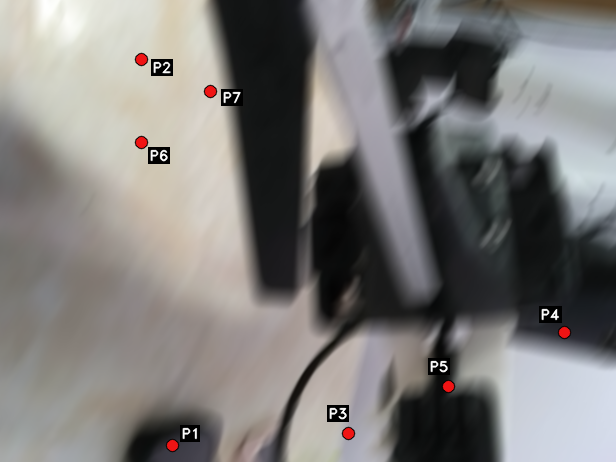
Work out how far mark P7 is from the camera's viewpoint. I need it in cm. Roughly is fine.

The range from the camera to mark P7 is 24 cm.

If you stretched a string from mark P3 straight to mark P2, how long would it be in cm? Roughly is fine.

The direct distance between mark P3 and mark P2 works out to 64 cm.

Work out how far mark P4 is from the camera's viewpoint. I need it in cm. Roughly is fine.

Mark P4 lies at roughly 22 cm from the camera.

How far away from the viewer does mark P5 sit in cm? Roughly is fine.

Measured from the camera, mark P5 is 17 cm away.

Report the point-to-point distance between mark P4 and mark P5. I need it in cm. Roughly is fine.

The distance separating mark P4 and mark P5 is roughly 10 cm.

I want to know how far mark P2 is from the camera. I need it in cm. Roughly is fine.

Mark P2 sits 19 cm from the camera.

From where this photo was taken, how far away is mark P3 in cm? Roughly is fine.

The camera is separated from mark P3 by 70 cm.

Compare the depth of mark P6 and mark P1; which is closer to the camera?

Mark P6 and mark P1 differ in depth, and the closer of them is mark P6.

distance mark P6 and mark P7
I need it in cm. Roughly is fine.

As the crow flies, mark P6 to mark P7 is 6 cm.

